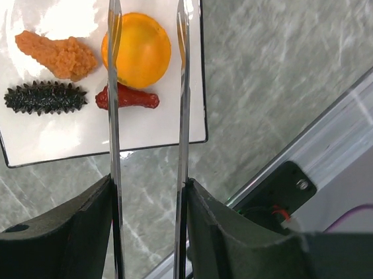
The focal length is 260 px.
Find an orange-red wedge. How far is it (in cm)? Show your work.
Position in the image: (59, 53)
Edge pixels: (31, 31), (88, 73)
Size in the image = sqrt((88 - 31)^2 + (73 - 31)^2) = 71 px
Real size ≈ 6.5 cm
Depth = focal length * real size / size in the image = 260 * 6.5 / 71 = 23.8 cm
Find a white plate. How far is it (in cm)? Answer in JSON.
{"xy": [82, 134], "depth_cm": 27.5}
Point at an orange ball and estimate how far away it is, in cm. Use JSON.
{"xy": [137, 48], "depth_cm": 23.1}
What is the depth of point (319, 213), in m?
0.386
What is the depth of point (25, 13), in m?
0.231
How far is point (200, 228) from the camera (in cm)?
9.4
